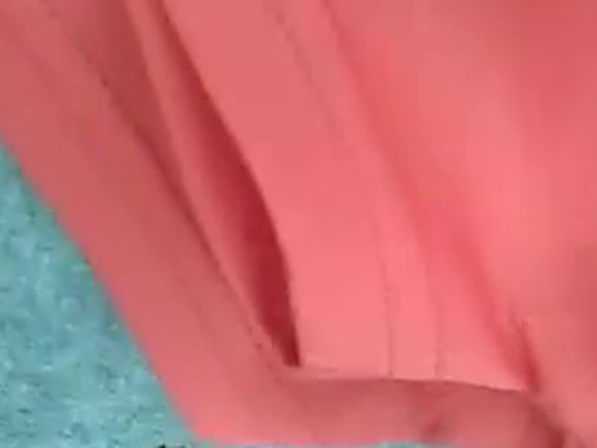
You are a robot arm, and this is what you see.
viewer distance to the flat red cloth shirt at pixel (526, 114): 12.0 cm
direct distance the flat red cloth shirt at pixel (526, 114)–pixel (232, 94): 3.5 cm
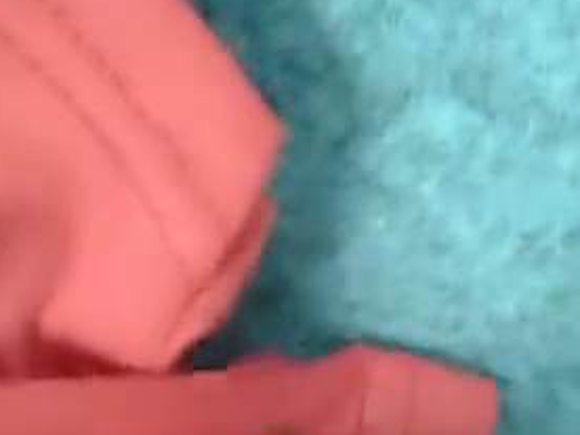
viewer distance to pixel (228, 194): 9.9 cm
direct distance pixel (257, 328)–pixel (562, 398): 4.2 cm
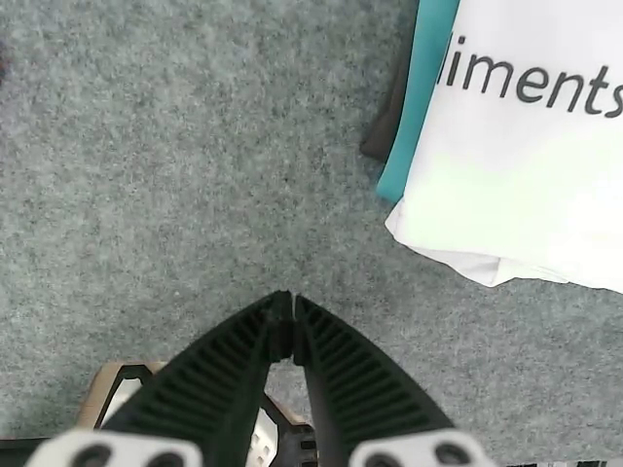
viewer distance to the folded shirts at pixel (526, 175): 17.8 cm
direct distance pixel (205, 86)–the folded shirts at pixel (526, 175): 14.6 cm
